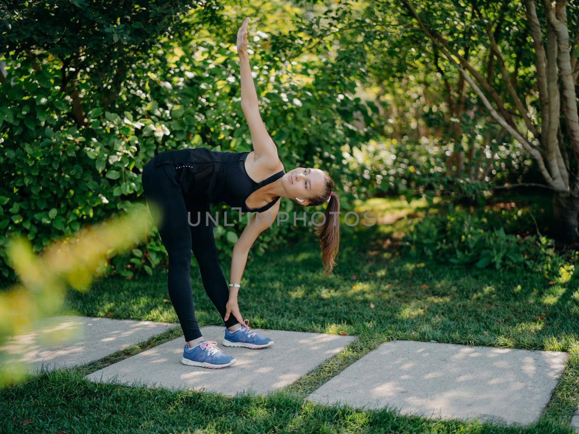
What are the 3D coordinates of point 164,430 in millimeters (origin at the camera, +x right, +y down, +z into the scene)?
(-511, 871, 2316)

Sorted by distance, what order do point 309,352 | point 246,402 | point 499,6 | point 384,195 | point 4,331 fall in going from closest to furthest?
point 4,331 < point 246,402 < point 309,352 < point 499,6 < point 384,195

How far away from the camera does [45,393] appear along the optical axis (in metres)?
2.66

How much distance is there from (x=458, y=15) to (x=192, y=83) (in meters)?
2.40

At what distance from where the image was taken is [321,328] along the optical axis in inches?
144

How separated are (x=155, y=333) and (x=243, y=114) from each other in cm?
244

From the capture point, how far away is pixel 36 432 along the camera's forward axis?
2303 millimetres

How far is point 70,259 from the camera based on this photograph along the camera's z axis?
4.81 meters

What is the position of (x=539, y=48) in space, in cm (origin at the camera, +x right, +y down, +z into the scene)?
(213, -144, 488)

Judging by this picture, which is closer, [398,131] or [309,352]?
[309,352]

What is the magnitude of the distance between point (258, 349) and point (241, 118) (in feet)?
8.58

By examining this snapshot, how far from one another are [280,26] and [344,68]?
2.40m

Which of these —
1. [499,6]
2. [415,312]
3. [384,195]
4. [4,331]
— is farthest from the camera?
[384,195]

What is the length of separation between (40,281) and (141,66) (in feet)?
9.89

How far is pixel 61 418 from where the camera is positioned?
7.97 feet

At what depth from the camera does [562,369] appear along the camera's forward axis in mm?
2844

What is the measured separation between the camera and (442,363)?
2.99m

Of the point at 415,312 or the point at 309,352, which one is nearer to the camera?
the point at 309,352

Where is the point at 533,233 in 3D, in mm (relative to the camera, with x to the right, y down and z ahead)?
(2536, 169, 5962)

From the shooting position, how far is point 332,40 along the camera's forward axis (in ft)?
18.3

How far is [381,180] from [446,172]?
2.46ft

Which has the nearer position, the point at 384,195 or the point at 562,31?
the point at 562,31

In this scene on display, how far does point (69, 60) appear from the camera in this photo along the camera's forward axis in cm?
434
